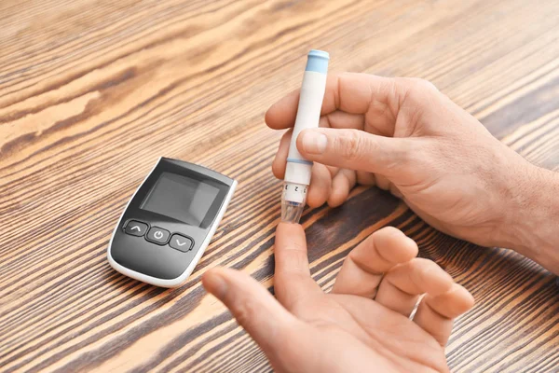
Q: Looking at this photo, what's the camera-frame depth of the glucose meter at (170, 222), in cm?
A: 47.5 centimeters
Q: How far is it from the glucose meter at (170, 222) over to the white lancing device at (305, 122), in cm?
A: 10.4 centimeters
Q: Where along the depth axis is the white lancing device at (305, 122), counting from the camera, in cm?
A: 49.2 centimeters
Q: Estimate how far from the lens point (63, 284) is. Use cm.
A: 46.4 centimeters
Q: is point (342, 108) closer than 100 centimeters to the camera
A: Yes
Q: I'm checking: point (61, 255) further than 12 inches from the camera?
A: Yes
